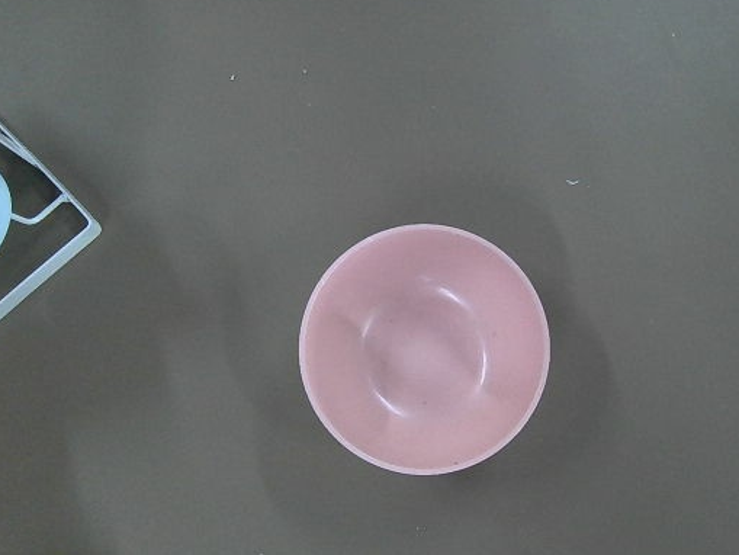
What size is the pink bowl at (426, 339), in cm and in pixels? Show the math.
True span ≈ 13.3 cm
Edges: (336, 261), (512, 437)
Apparent span = sqrt((512 - 336)^2 + (437 - 261)^2) = 249 px
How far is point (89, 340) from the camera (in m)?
0.406
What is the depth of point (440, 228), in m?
0.371
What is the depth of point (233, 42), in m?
0.445
